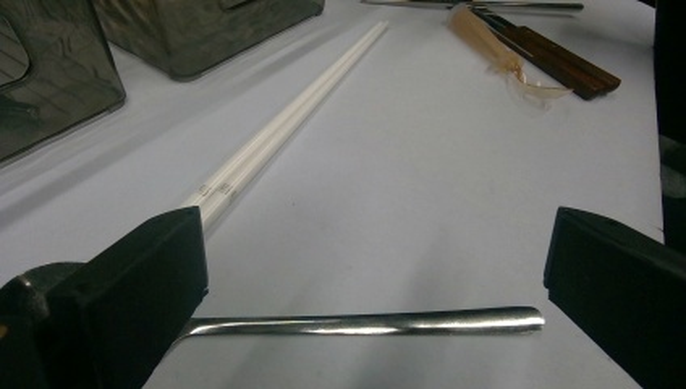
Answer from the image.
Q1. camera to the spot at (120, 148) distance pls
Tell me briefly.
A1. The spot at (120, 148) is at a depth of 17.0 centimetres.

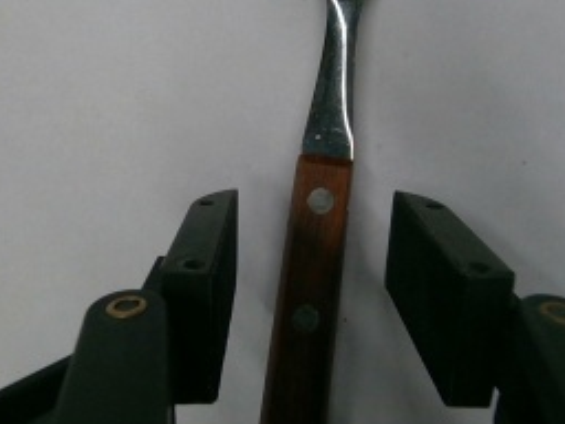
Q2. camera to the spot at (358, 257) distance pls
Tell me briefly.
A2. The spot at (358, 257) is at a depth of 11.7 centimetres.

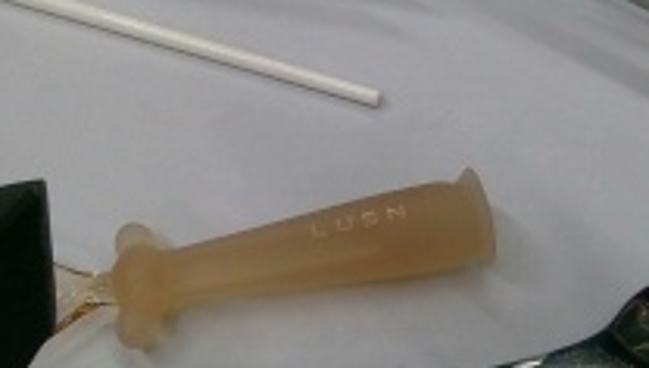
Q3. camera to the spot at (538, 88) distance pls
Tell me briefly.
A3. The spot at (538, 88) is at a depth of 17.8 centimetres.

